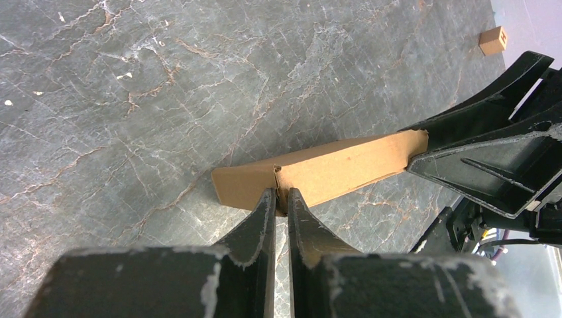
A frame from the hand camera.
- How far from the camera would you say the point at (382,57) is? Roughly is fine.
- 13 in.
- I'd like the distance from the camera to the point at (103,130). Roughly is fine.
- 7 in.
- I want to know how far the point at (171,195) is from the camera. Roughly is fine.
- 8 in.
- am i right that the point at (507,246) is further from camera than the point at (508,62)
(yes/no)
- No.
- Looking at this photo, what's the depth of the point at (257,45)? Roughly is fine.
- 9 in.
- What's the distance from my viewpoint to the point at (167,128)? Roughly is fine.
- 8 in.
